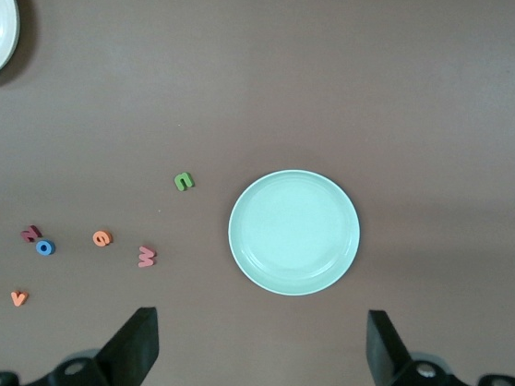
Q1. How wide is the smooth round mint-green plate from the gripper's point of view (inches)?
A1. 8

